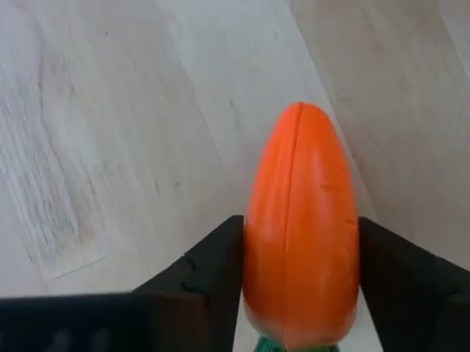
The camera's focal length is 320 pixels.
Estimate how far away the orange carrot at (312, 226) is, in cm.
9.6
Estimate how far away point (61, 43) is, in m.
0.13
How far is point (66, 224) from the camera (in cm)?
13.3
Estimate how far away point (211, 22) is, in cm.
12.2
